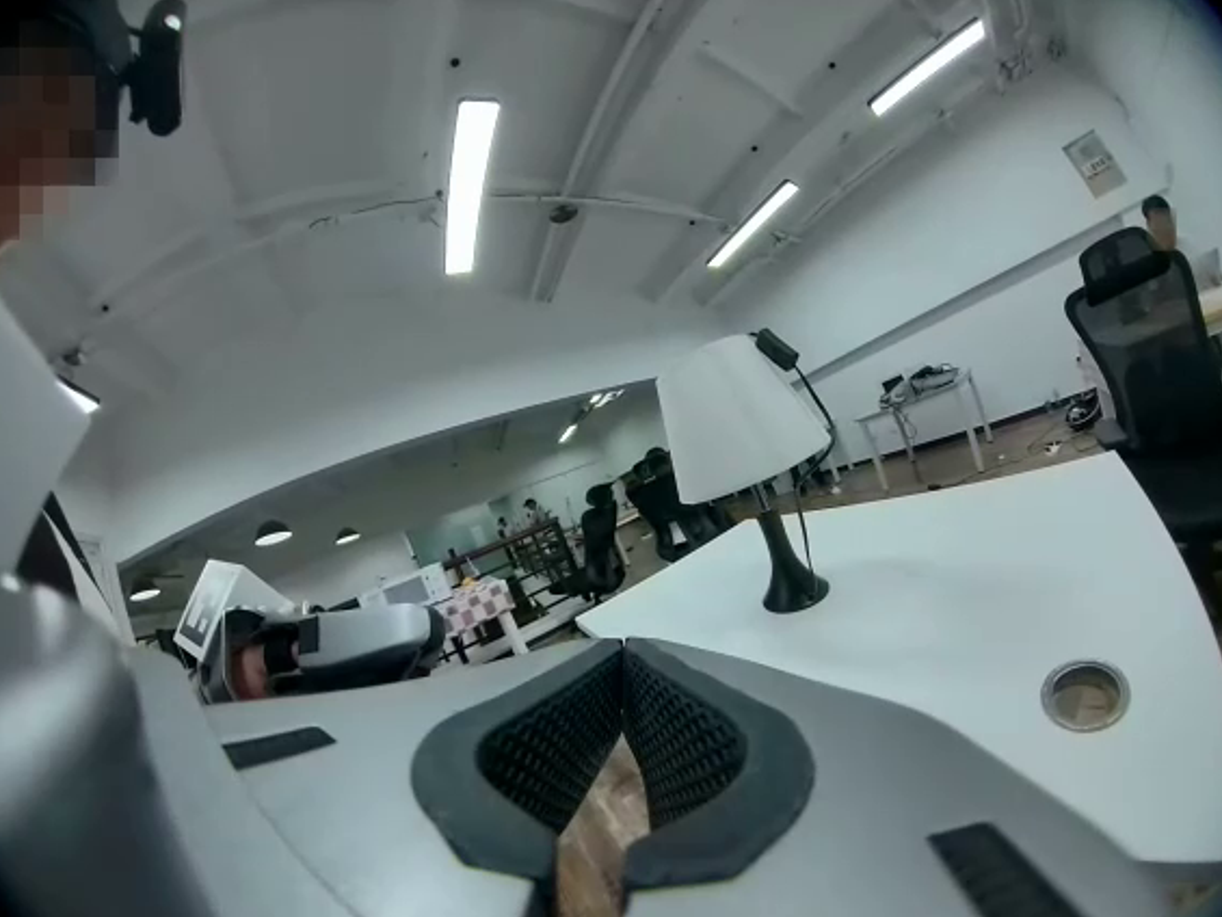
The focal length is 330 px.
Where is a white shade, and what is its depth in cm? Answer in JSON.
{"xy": [738, 427], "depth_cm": 35.4}
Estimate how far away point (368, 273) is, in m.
2.165
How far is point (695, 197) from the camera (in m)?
2.688
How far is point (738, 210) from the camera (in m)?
2.703
